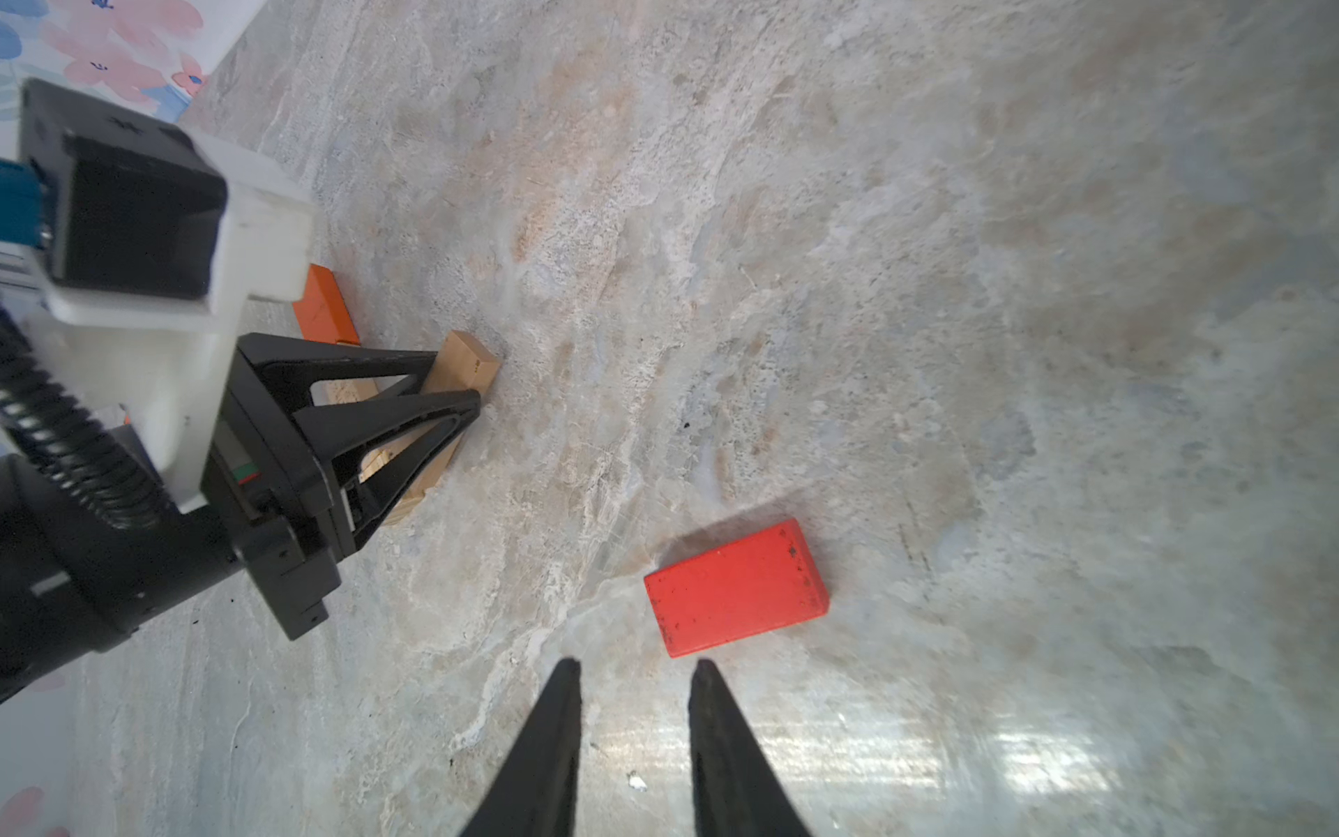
<question>Give the true size of the red block seen at (750, 588) along its longest axis. No need to be exact.</question>
<answer>about 62 mm</answer>
<question>ok so the red block seen at (750, 588) and the orange block seen at (323, 312), which one is further away from the camera in this shot</question>
<answer>the orange block</answer>
